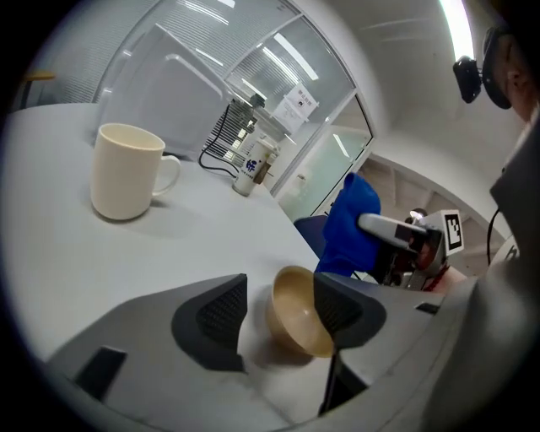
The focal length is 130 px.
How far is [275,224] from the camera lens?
37.1 cm

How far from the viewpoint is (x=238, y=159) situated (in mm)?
1138

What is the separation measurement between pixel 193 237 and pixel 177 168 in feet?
0.319

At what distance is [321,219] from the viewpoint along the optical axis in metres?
0.935

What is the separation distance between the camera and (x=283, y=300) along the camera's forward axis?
0.536 ft

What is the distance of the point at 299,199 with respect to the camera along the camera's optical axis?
2180mm

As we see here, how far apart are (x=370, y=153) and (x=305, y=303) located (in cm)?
261.6

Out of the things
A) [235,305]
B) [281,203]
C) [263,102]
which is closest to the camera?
[235,305]

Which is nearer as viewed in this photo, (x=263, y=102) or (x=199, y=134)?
(x=199, y=134)

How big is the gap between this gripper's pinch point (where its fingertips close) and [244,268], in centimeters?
8.7

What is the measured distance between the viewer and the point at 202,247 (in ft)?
0.503

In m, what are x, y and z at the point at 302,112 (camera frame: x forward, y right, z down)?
(1.071, 0.255, -1.002)

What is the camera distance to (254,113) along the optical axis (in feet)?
3.063

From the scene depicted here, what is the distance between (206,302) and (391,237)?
196 millimetres

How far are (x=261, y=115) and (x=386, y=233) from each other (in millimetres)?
1249

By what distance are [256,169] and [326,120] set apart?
1.421m

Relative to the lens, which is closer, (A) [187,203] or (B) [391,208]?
(A) [187,203]

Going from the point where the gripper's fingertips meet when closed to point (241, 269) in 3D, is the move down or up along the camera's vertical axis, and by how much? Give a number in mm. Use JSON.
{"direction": "down", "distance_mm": 28}

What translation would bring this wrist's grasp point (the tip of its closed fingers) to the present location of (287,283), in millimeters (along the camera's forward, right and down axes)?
(61, 7, 51)

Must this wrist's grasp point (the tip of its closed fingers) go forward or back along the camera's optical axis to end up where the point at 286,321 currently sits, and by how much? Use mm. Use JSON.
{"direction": "forward", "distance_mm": 30}

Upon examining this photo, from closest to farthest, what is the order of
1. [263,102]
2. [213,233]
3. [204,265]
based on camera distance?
1. [204,265]
2. [213,233]
3. [263,102]

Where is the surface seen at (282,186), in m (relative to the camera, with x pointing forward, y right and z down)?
(1.467, 0.062, -0.309)

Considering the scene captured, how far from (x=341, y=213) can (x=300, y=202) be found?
6.712 feet

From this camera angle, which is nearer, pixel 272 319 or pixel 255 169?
pixel 272 319

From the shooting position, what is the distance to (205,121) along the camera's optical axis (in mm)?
287

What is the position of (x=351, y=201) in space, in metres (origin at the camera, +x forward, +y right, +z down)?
(0.162, 0.103, -0.016)

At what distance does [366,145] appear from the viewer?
171.6cm
